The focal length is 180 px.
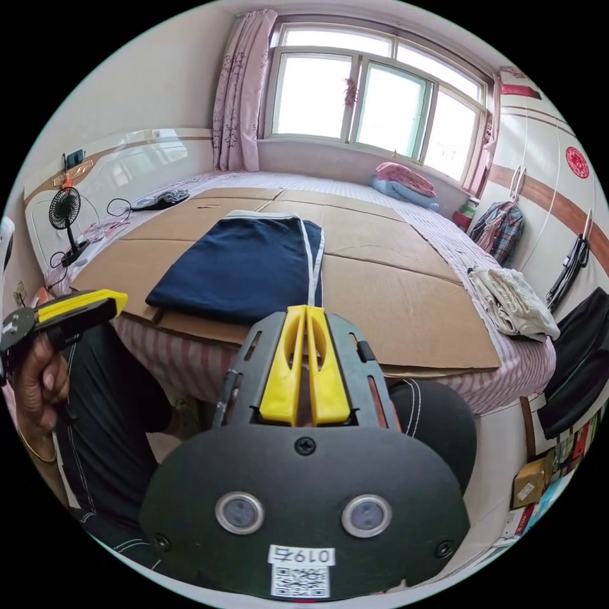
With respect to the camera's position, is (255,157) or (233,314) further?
(255,157)

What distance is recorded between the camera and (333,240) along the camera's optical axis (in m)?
0.468

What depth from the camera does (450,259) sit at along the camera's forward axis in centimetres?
56.4

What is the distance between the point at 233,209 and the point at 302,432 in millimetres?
798

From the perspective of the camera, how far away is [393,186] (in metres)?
1.353

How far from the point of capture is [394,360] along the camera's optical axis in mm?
232

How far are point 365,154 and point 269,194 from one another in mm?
1733

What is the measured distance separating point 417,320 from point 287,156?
2.336m

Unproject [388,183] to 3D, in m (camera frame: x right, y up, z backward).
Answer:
(0.815, 1.216, -1.363)

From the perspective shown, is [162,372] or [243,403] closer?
[243,403]

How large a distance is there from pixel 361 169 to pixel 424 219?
1.313 meters

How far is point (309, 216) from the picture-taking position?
611mm

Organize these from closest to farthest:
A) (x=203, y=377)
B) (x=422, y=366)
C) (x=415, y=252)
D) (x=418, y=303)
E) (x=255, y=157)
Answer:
1. (x=422, y=366)
2. (x=203, y=377)
3. (x=418, y=303)
4. (x=415, y=252)
5. (x=255, y=157)

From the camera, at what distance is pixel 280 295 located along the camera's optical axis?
27.3 centimetres

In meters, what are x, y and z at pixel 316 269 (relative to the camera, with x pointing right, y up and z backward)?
(0.022, 0.071, -0.313)

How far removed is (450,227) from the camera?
3.412 ft

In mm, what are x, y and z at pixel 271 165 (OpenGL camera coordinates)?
(-406, 1742, -1722)

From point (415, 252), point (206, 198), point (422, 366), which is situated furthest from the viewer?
point (206, 198)

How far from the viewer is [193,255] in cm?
32.4

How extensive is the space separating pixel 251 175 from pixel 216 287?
1.795 meters

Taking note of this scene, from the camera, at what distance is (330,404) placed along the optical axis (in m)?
0.062

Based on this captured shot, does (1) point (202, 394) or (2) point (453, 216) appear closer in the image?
(1) point (202, 394)

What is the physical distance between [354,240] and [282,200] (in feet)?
1.638
